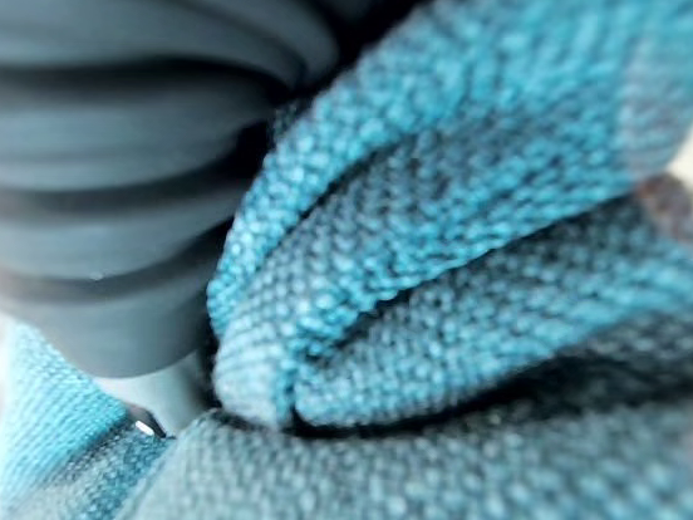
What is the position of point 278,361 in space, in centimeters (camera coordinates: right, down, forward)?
(-0.9, 1.3, 5.0)

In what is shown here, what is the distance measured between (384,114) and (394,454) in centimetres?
4.1

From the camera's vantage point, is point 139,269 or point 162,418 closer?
point 139,269

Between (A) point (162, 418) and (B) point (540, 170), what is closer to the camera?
(B) point (540, 170)

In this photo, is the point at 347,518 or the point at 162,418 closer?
the point at 347,518

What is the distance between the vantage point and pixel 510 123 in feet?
0.14

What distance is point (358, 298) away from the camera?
4.7cm

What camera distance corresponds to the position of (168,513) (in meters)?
0.05

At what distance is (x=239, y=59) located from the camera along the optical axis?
0.04m

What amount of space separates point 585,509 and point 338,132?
46 mm

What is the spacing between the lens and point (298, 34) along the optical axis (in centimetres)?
4.1

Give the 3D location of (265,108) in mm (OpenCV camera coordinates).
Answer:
(-9, -17, 45)

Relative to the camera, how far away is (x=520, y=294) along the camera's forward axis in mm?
43

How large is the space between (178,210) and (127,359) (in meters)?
0.03

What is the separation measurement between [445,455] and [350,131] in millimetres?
39

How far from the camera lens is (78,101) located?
3.4 centimetres

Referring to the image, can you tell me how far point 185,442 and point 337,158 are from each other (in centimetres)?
5.2

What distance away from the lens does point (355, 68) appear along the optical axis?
0.04 meters

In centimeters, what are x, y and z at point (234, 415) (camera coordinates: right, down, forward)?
(-1.8, 2.5, 6.0)

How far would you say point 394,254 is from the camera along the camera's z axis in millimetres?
44
